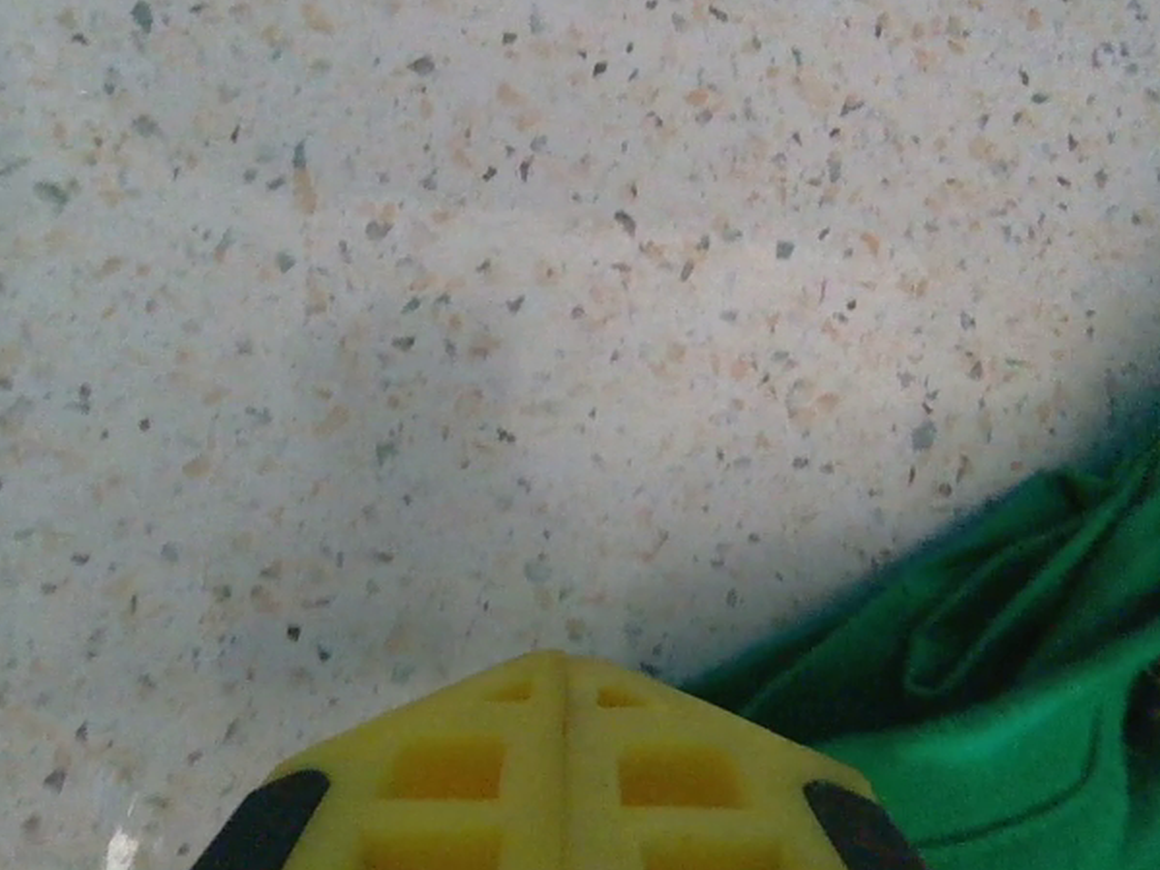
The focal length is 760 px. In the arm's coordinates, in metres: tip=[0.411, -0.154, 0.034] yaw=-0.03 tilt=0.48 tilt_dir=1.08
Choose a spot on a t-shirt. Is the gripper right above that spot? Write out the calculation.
T-shirt: pixel (1029, 725)
Going straight down, the gripper lands at: (534, 644)
Offset right in the image: about 0.068 m
Offset up in the image: about -0.010 m
Image right, in the arm's axes = (cos(yaw), sin(yaw)) = (cos(-0.03), sin(-0.03)) = (1.000, -0.030)
Image up, in the arm's axes = (-sin(yaw), cos(yaw)) = (0.030, 1.000)
Move = offset right * image right + offset up * image up = 0.068 * (1.000, -0.030) + (-0.010) * (0.030, 1.000) = (0.068, -0.012) m
New position = tip + move = (0.411, -0.154) + (0.068, -0.012) = (0.479, -0.166) m
Length of the move = sqrt(0.068^2 + (-0.012)^2) = 0.069 m
Lined up (within 0.02 m)? 0.069 >= 0.02, so no
